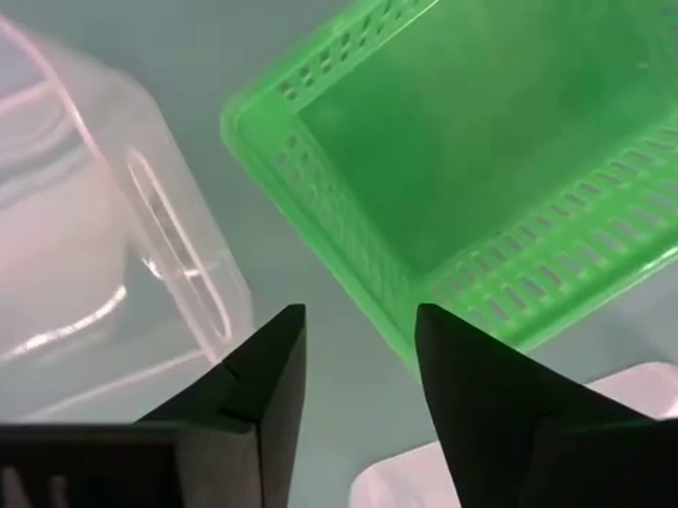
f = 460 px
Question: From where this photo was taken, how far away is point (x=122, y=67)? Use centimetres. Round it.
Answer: Point (x=122, y=67) sits about 15 cm away.

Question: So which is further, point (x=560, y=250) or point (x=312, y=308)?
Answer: Probably point (x=312, y=308).

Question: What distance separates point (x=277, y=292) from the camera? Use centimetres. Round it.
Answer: Maybe 19 cm.

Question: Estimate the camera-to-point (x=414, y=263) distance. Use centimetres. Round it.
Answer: Close to 19 cm.

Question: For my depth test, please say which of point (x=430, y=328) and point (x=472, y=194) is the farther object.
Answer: It would be point (x=472, y=194).

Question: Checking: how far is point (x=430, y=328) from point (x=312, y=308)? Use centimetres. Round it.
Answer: That's roughly 10 cm.

